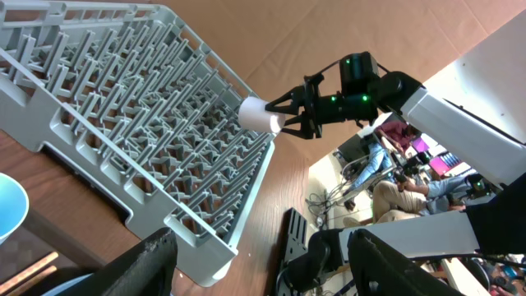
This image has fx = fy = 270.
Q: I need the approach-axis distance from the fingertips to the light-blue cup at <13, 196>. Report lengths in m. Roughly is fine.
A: 0.13m.
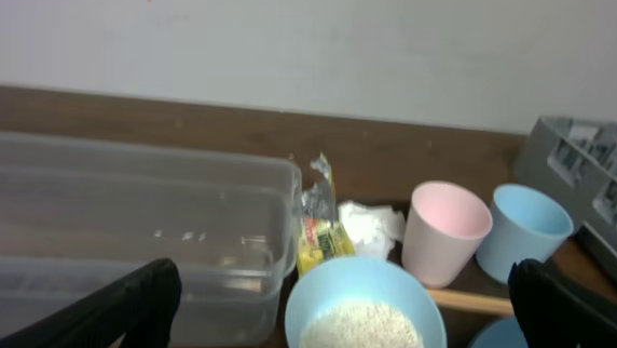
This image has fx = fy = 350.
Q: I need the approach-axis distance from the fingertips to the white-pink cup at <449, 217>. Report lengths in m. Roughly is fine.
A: 0.22m.
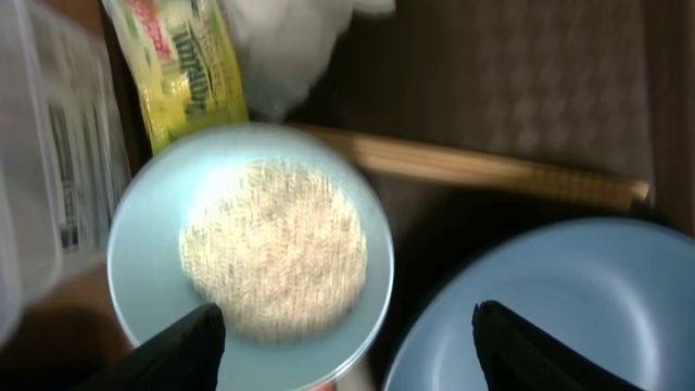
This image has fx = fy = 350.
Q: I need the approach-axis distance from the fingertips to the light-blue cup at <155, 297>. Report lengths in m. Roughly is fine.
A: 0.06m.
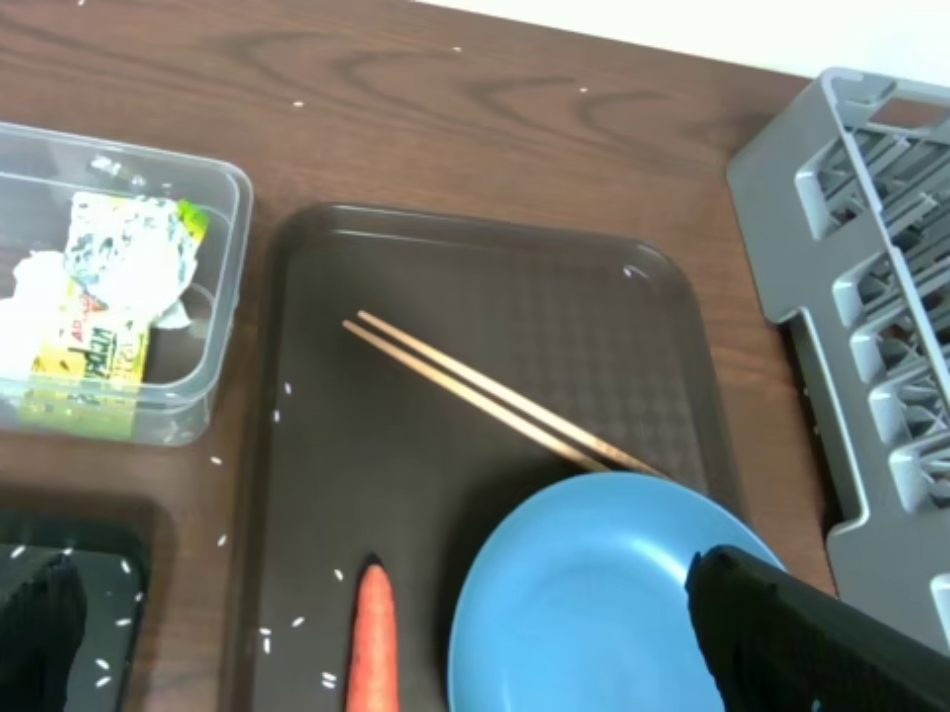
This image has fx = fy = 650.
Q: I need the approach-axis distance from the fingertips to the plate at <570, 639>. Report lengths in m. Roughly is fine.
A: 0.17m.
